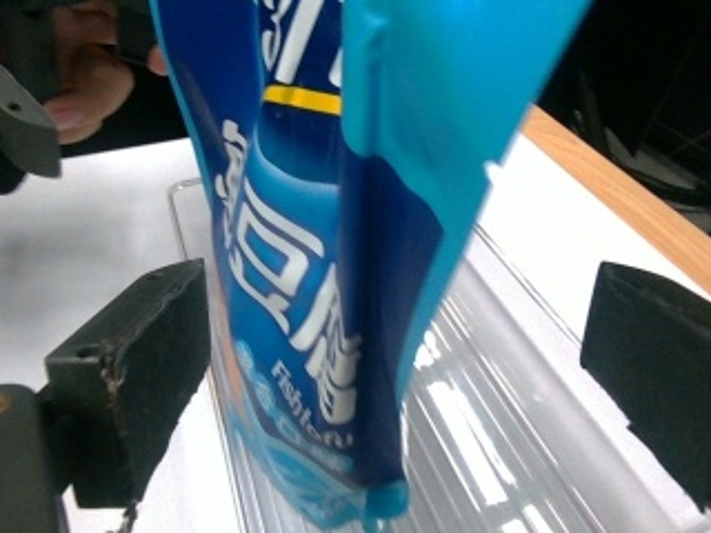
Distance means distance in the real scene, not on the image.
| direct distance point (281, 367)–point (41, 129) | 9.8 cm |
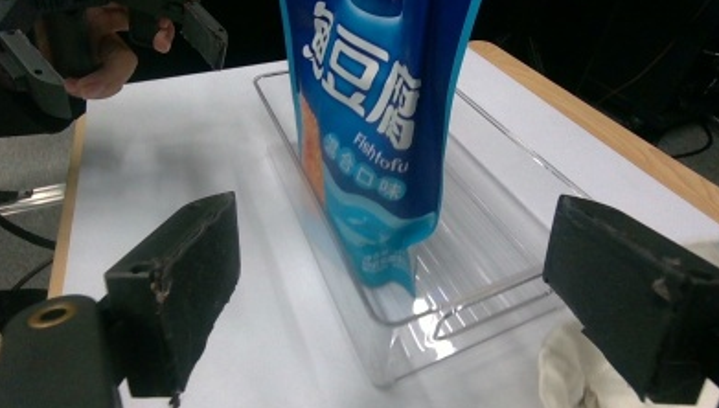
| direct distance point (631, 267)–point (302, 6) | 22.7 cm |
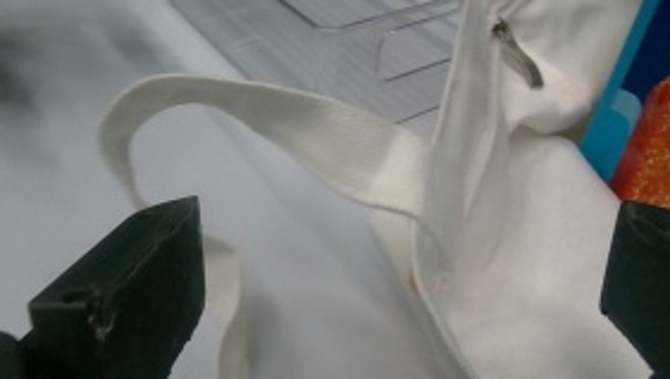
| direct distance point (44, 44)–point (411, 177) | 36.8 cm |
